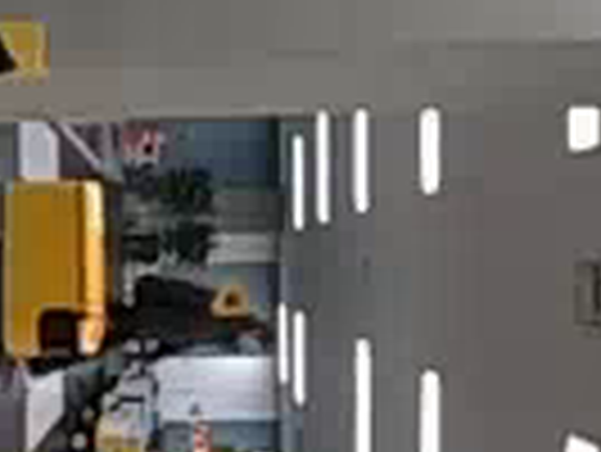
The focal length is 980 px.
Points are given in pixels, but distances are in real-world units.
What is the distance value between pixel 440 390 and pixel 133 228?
21.192ft

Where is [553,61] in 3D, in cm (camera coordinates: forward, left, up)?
(221.7, -52.2, 34.5)

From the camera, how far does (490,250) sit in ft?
17.636

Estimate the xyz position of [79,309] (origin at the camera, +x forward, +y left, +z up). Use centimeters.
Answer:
(390.3, 90.6, -34.1)

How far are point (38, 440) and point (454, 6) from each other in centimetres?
575.5

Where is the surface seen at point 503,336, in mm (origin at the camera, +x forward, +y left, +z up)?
(5129, -998, -568)

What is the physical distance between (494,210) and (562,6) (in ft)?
10.935

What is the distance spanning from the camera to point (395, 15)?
201.2cm

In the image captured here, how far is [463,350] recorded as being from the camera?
5.844 m

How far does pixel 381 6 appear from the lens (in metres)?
2.010

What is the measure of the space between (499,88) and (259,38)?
29.55 inches

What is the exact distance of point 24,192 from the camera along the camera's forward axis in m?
3.963

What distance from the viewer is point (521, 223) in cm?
491.3

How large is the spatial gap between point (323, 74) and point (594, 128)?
2134 mm

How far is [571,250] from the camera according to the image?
4.288 metres

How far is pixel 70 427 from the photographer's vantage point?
868.9 centimetres

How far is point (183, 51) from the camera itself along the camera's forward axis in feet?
6.532
